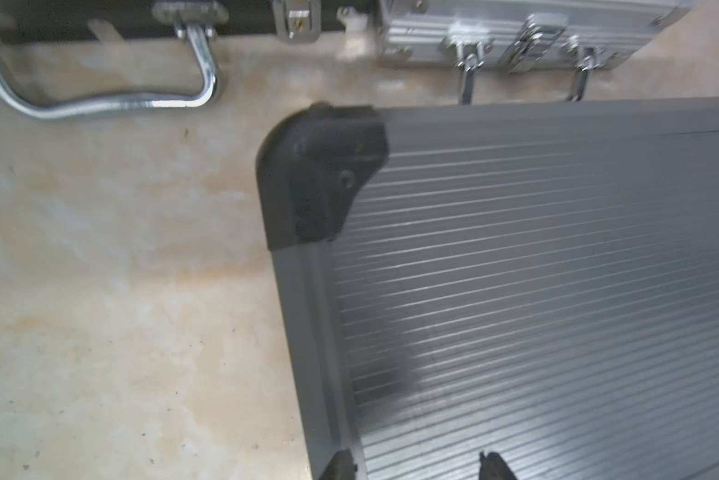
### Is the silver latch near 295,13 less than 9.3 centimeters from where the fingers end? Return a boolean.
False

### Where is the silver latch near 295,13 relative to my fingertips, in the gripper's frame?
Left: 6.0 centimeters, then up: 13.4 centimeters, then forward: 15.4 centimeters

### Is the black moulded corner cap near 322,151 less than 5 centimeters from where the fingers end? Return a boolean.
False

